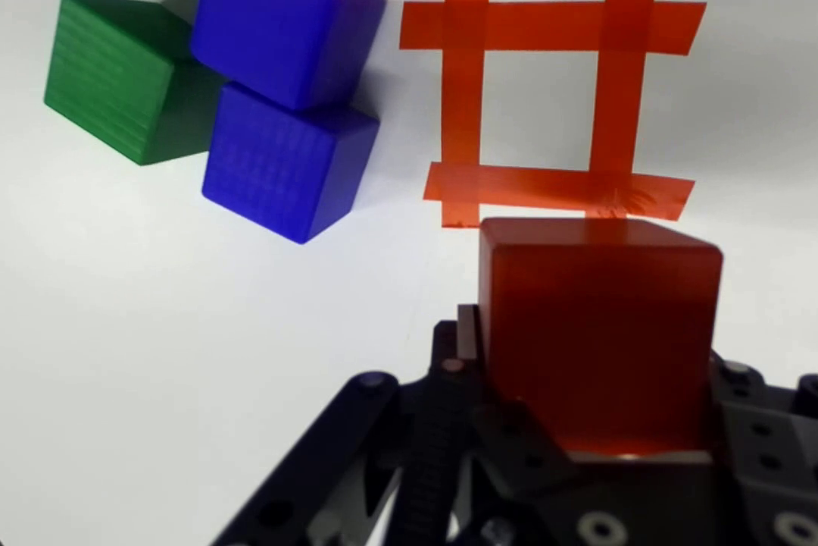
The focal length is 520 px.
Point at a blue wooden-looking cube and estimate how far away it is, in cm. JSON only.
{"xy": [288, 156], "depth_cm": 20.0}
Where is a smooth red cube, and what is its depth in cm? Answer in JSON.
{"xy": [597, 287], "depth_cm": 11.6}
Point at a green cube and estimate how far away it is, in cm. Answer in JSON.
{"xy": [133, 89], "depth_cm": 20.5}
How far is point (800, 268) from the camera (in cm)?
22.3
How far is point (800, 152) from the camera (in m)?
0.206
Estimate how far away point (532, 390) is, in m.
0.122
